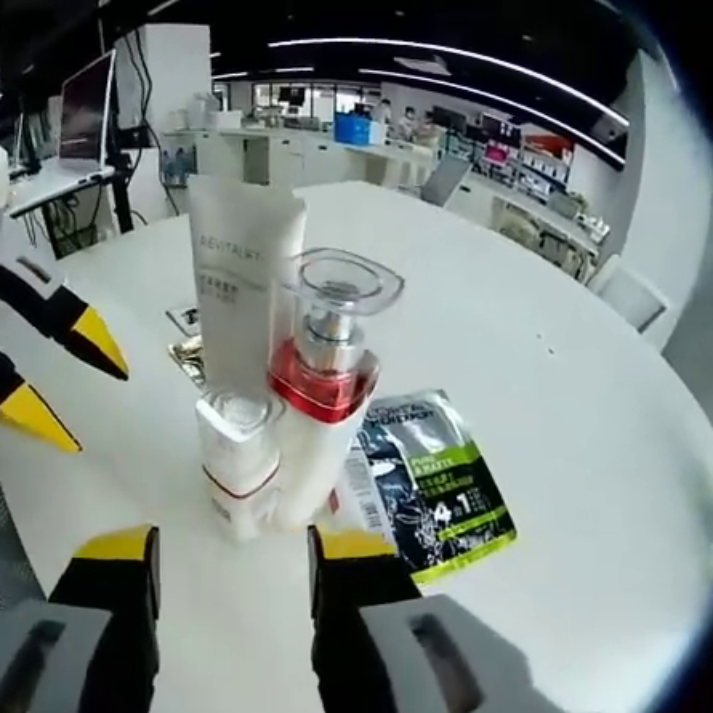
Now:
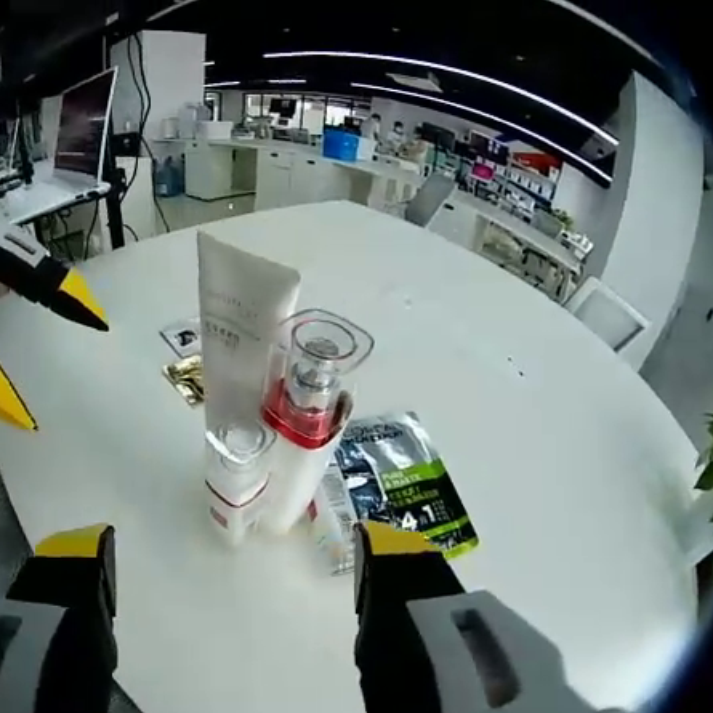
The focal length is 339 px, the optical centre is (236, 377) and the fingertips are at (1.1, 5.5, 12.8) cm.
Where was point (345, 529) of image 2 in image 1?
[373, 523]
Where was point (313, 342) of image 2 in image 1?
[327, 285]
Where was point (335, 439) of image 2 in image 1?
[358, 415]
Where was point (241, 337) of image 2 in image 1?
[240, 288]
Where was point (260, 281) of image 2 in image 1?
[260, 218]
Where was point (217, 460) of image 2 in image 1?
[214, 440]
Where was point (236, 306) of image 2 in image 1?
[232, 253]
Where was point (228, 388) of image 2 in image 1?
[226, 352]
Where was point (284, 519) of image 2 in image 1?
[300, 511]
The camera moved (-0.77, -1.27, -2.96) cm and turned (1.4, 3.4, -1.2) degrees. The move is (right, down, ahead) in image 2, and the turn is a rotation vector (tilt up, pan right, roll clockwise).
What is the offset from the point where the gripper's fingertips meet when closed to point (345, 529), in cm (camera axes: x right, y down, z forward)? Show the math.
Same point in image 1: (373, 523)
Lens distortion: too large to triangulate
Depth by eye ≈ 20.6 cm
Right of the camera ≈ 7.5 cm
Down from the camera ≈ 10.4 cm
Offset = (right, down, depth) - fingertips = (7.5, 10.4, 20.6) - (1.1, 5.5, 12.8) = (6.4, 4.9, 7.8) cm
If I closed now, would that point be between the fingertips? no
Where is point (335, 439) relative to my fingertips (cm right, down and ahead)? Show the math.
Same point in image 1: (358, 415)
Lens distortion: too large to triangulate
Depth by eye ≈ 16.1 cm
Right of the camera ≈ 4.9 cm
Down from the camera ≈ 3.1 cm
Offset = (right, down, depth) - fingertips = (4.9, 3.1, 16.1) - (1.1, 5.5, 12.8) = (3.8, -2.4, 3.3) cm
If I closed now, would that point be between the fingertips? no
